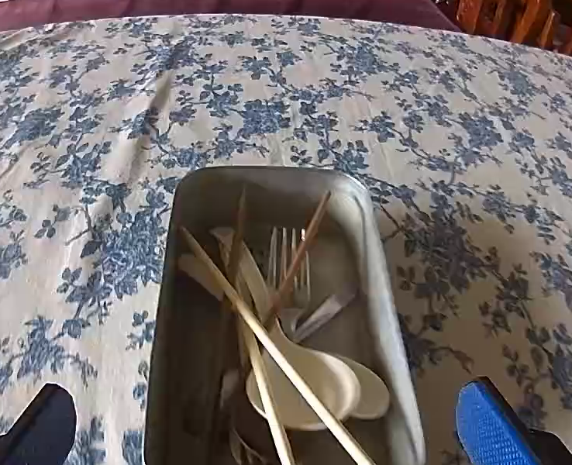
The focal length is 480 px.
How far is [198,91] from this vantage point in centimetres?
47.5

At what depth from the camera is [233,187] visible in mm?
314

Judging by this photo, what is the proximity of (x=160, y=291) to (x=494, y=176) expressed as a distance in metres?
0.329

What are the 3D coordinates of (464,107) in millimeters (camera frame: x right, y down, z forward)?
(204, -143, 505)

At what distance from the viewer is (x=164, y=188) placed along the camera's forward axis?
365 mm

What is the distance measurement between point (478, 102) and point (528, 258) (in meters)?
0.244

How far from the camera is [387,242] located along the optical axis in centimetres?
34.6

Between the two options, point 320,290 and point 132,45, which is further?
point 132,45

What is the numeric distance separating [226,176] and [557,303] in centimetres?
26.1

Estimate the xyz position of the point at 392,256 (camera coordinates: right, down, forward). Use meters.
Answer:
(0.077, 0.017, 0.337)

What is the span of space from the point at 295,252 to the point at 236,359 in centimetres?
7.8

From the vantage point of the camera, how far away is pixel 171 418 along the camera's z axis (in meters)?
0.233

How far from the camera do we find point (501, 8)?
0.836 meters

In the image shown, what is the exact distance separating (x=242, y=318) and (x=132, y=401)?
7.8 centimetres

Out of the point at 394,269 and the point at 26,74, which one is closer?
the point at 394,269

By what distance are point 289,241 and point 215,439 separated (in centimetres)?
13.1

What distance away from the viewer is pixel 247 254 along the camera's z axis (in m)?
0.287

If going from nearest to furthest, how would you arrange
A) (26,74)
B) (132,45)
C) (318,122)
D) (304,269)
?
(304,269), (318,122), (26,74), (132,45)

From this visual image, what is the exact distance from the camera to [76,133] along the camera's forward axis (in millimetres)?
414

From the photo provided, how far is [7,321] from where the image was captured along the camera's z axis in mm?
269

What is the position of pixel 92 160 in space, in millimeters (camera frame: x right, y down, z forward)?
(-167, -64, 387)

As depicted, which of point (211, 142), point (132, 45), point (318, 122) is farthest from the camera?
point (132, 45)

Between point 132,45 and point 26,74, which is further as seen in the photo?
point 132,45
